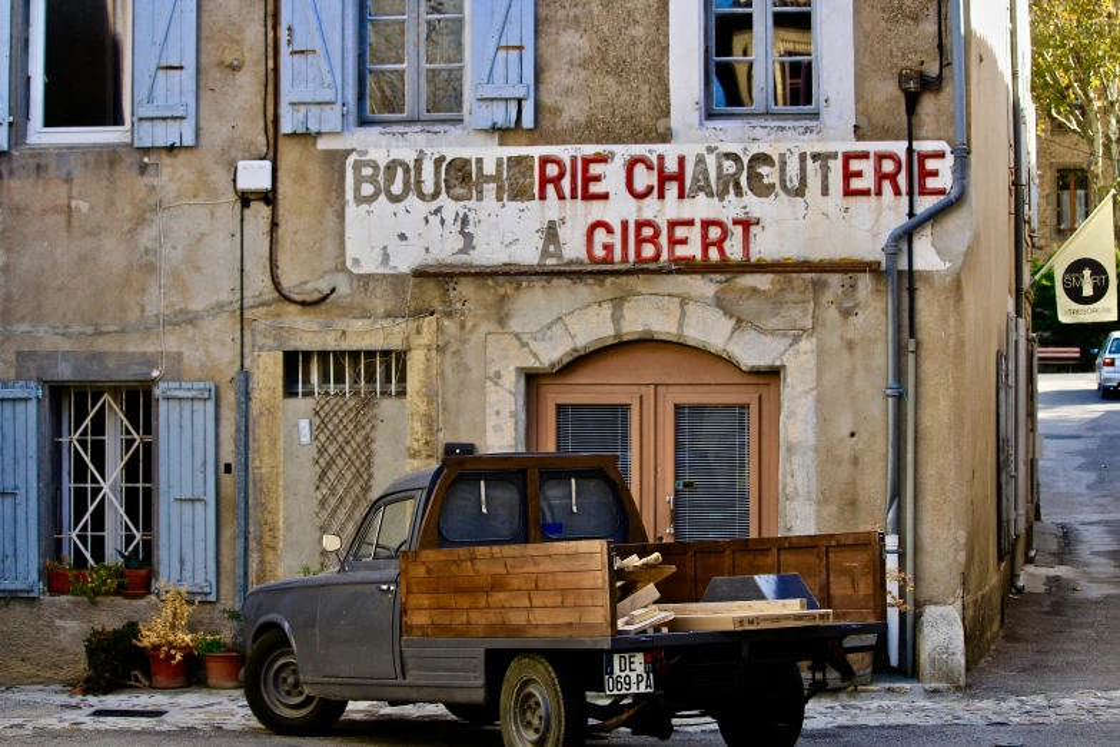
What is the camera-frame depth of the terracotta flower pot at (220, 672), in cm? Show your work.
Edge pixels: (201, 658), (244, 658)
Physical size across the view ≈ 30.7 cm
Apparent size = 244 − 201 = 43 px
Focal length ≈ 1750 px
Distance from the camera = focal length × physical size ÷ apparent size = 1750 × 30.7 ÷ 43 = 1249.4 cm
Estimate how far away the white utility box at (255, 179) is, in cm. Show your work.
Edge pixels: (235, 177), (272, 177)
Physical size across the view ≈ 27.9 cm
Apparent size = 272 − 235 = 37 px
Distance from the camera = focal length × physical size ÷ apparent size = 1750 × 27.9 ÷ 37 = 1319.6 cm
